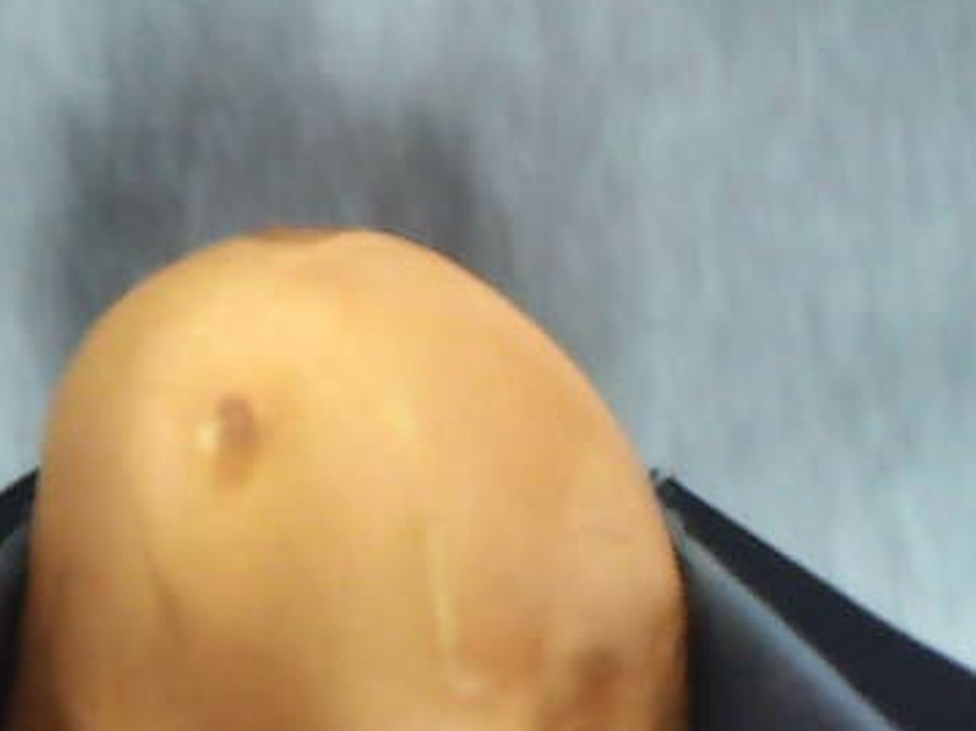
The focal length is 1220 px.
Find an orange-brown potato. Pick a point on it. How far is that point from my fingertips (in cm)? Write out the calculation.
Where the fingertips would meet: pixel (360, 501), depth ≈ 13.4 cm
Orange-brown potato: pixel (354, 569), depth ≈ 8.4 cm
Forward = object depth - fingertip depth = 8.4 - 13.4 = -5.0 cm
Right of the fingertips ≈ 0.0 cm
Down from the fingertips ≈ -0.5 cm
Straight-line distance = √(forward² + right² + down²) = √((-5.0)² + 0.0² + (-0.5)²) = 5.0 cm
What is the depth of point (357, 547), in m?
0.09
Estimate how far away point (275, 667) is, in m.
0.08
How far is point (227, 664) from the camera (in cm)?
8.4
